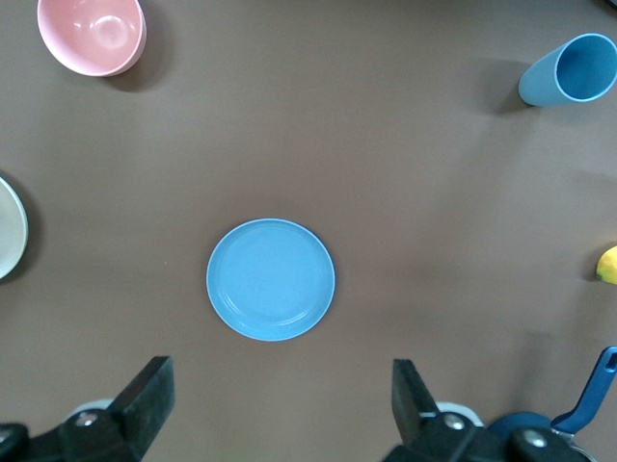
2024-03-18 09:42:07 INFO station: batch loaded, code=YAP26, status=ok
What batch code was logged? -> The logged batch code is YAP26.
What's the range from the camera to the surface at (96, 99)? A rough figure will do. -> Roughly 55 cm.
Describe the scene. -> A plain grey-brown surface is seen from above, with a blue plate near the middle. A pink bowl, a white dish, a light blue cup and part of a yellow item sit around the edges. Black gripper parts and a blue-handled item show along the bottom.
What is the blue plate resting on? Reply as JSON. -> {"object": "blue plate", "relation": "on", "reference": "grey-brown surface"}
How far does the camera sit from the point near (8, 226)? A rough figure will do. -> Roughly 57 cm.
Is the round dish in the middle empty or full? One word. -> Empty
